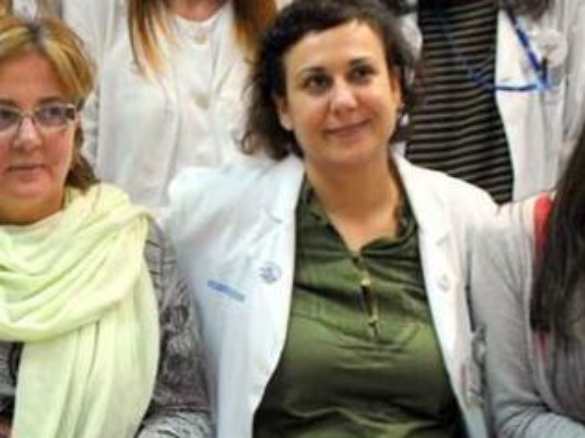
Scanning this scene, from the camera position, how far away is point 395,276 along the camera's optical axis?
215 centimetres

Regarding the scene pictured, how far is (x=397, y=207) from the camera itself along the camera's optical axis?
88.2 inches

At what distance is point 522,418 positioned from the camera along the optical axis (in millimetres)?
2184

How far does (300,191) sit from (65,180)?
404mm

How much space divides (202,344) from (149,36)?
0.66 metres

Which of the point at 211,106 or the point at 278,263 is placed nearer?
the point at 278,263

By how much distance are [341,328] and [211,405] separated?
26 centimetres

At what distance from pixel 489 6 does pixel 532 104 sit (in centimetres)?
22

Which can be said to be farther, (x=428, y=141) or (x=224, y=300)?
(x=428, y=141)

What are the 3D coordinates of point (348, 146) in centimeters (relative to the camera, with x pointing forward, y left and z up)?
(214, -9, 12)

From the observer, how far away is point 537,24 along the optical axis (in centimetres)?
264

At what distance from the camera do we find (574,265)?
2.17 m

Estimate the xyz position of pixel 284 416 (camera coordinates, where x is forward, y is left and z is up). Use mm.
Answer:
(2101, 14, -323)

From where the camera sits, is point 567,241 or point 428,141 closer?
point 567,241

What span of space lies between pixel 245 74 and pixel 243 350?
0.65 m

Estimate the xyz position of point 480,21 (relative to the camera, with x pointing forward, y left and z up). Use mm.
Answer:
(2656, -368, 392)

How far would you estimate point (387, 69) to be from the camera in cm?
220

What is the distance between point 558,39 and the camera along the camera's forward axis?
2.64m

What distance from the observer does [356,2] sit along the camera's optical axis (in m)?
2.23

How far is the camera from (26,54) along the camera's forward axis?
1982 mm

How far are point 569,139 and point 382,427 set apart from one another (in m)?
0.87
